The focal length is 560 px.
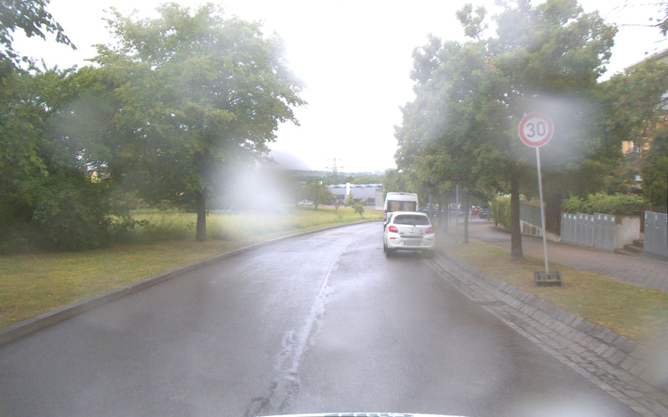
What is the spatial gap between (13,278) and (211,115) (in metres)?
6.63

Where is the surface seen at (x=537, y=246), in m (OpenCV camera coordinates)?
(7.96, 1.58, 22.54)

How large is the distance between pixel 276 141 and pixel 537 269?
13823mm

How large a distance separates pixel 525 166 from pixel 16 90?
10.1 metres

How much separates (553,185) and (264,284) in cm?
596

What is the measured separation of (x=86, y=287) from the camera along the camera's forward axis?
9.98 meters

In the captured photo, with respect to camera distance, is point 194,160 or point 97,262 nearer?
point 97,262

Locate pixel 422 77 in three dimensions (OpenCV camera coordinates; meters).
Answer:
(2.19, -3.23, 14.90)

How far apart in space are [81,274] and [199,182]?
6.00 meters

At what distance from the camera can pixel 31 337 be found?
21.5 feet

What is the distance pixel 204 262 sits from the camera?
574 inches

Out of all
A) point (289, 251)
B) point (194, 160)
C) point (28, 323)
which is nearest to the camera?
point (28, 323)

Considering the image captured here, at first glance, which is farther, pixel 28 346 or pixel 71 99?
pixel 71 99

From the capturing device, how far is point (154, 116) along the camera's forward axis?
15.1 metres

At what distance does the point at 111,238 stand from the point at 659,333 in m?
15.4

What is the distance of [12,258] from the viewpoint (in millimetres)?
14395

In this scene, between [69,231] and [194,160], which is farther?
[194,160]

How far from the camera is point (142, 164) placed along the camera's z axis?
15833mm

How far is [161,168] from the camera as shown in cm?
1921

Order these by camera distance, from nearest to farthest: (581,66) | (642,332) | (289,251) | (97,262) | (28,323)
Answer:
(642,332), (28,323), (581,66), (97,262), (289,251)

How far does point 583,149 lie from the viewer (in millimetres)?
10734

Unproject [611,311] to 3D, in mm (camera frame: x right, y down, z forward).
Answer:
(3471, 1294, 7182)

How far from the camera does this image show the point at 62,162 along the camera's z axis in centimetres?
1511
